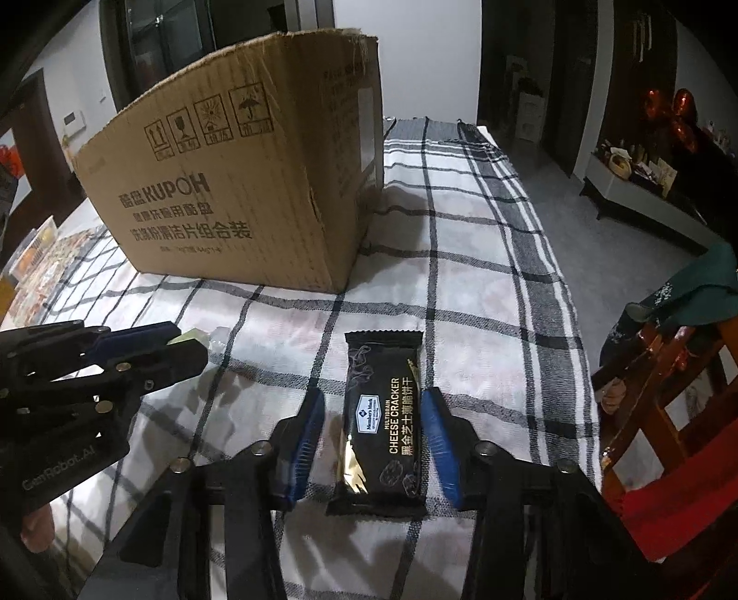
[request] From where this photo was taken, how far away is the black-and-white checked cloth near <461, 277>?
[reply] ~7.2 in
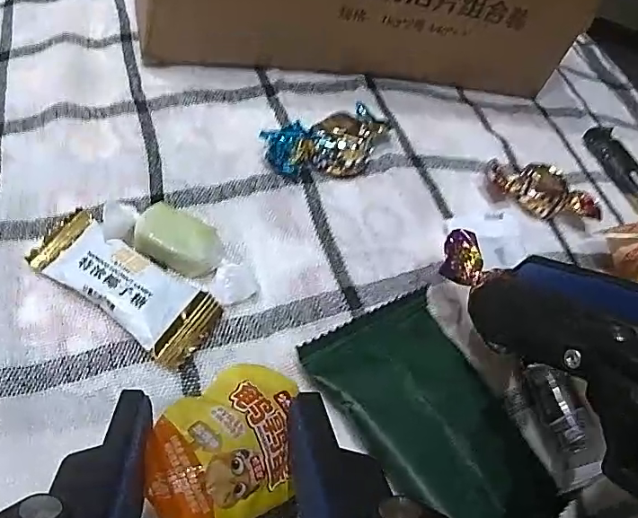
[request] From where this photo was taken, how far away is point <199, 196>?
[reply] ~7.5 in
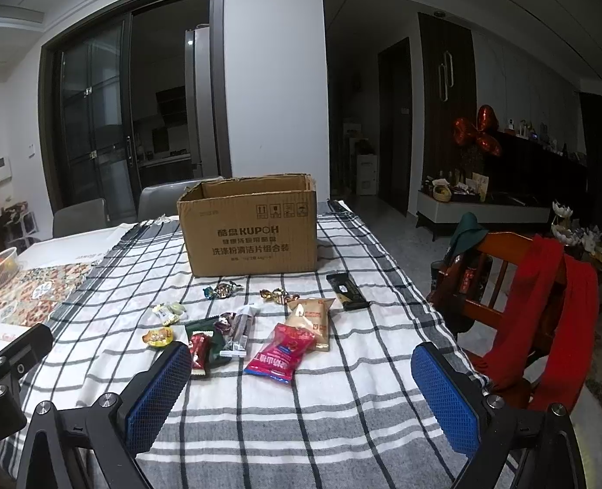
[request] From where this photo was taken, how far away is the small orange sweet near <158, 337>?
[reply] ~12.2 in
